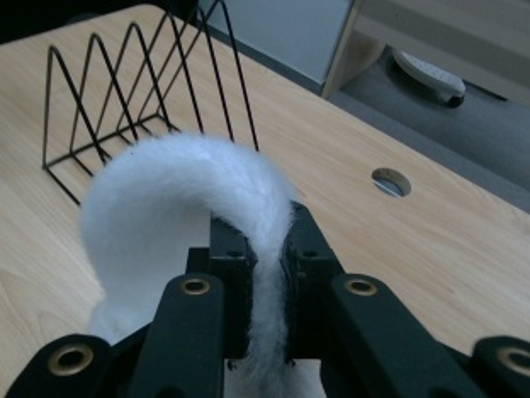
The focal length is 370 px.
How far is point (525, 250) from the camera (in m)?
0.405
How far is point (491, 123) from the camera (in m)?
1.648
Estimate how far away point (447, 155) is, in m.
1.466
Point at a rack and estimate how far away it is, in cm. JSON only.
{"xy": [140, 108], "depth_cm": 48.7}
